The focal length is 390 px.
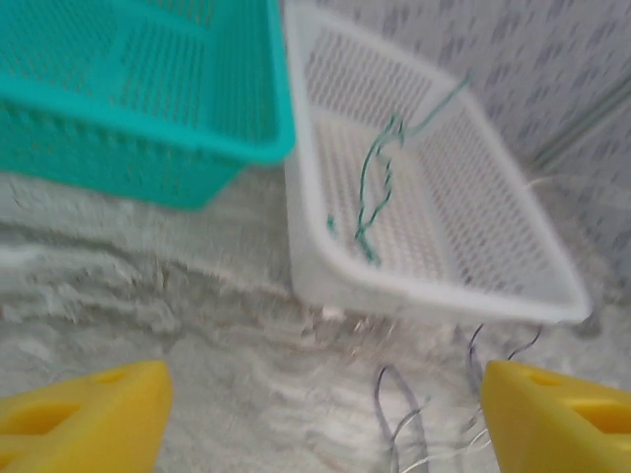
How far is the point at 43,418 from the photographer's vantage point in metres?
0.072

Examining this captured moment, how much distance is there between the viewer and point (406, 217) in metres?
0.442

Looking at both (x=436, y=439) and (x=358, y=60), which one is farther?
(x=358, y=60)

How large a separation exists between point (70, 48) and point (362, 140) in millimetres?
323

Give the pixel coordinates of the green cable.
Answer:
(363,185)

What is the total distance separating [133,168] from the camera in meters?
0.249

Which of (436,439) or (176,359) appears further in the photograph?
(436,439)

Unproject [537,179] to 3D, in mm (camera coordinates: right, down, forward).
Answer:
(423, -112, 747)

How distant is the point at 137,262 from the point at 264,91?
0.157m

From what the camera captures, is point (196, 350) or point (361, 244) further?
point (361, 244)

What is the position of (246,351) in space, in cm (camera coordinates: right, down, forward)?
(-5.1, 7.9, 26.6)

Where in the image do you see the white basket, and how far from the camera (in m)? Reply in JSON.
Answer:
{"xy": [306, 197], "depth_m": 0.226}

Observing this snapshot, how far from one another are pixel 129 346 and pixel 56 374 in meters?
0.038

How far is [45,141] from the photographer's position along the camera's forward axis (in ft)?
0.726

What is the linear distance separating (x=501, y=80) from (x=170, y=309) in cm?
69.0

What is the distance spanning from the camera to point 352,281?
0.214 m

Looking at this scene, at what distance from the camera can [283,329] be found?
29.0 centimetres

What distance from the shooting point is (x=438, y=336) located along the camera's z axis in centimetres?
36.3

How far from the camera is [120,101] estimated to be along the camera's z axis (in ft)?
1.117
